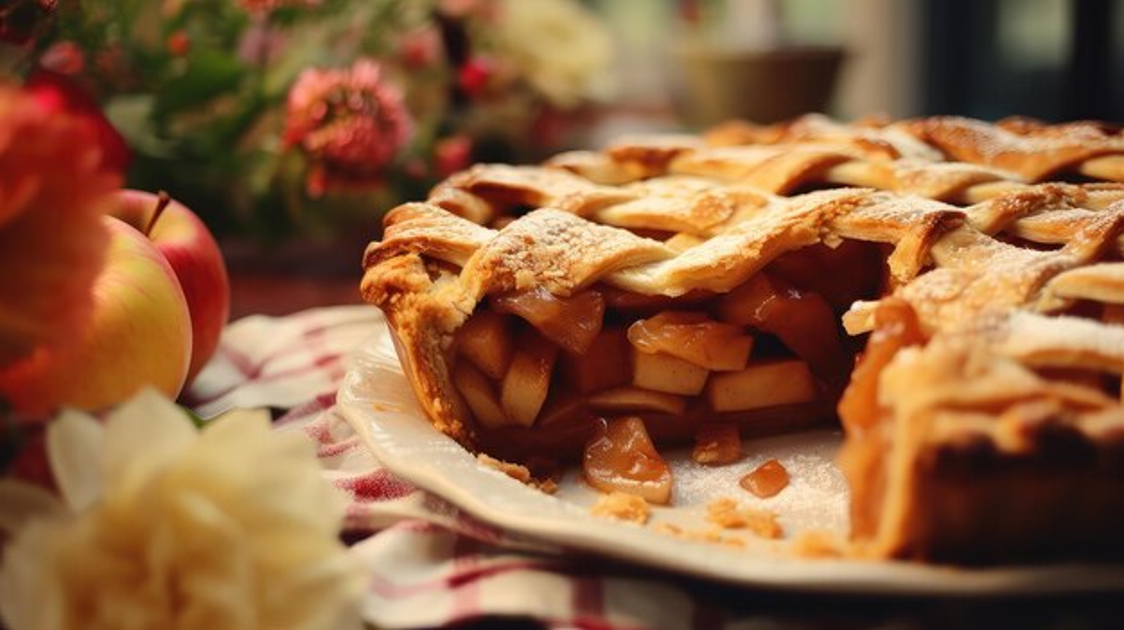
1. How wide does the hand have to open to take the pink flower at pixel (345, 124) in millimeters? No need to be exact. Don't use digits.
fifty-eight millimetres
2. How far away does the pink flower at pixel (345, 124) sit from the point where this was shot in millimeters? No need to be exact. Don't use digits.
seven hundred eighty-eight millimetres
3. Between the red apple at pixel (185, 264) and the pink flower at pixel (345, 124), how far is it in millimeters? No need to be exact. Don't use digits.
one hundred seventy-one millimetres
